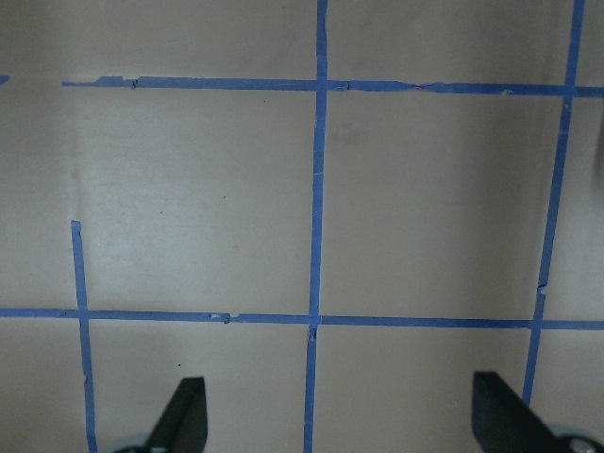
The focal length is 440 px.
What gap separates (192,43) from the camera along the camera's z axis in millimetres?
412

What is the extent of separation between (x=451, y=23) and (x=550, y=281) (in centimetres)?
28.1

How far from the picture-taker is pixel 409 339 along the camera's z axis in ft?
1.543

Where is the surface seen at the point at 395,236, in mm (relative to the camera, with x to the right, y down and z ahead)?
(91, 13, 448)

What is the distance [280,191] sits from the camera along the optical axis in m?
0.440

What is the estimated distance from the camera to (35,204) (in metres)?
0.443

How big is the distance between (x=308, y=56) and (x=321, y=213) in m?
0.153

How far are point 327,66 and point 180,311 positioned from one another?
0.293 m

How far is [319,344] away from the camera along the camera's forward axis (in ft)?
1.548

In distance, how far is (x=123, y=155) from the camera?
1.422 ft

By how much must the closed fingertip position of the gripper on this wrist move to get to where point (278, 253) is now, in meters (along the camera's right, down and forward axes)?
(-0.040, -0.029, 0.293)

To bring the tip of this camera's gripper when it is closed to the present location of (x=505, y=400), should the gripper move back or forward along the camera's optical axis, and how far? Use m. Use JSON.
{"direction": "back", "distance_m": 0.035}

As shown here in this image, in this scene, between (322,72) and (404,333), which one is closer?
(322,72)

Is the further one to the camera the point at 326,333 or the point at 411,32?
the point at 326,333

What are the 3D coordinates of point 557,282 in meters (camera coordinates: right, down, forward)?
(0.262, 0.062, 0.457)

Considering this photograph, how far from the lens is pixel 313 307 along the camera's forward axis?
46.4 centimetres

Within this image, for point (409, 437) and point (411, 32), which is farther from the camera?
point (409, 437)

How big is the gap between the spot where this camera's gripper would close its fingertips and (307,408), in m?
0.359

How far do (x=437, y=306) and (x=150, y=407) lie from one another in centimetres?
33.6

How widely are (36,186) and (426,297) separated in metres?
0.416

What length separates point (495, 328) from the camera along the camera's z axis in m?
0.467

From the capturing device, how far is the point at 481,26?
0.408 meters

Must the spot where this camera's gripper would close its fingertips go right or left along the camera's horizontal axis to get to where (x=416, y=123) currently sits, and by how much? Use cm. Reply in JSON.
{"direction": "right", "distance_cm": 9.6}

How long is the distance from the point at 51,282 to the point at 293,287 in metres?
0.256

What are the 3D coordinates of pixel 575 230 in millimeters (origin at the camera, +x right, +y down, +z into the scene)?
(275, 7, 446)
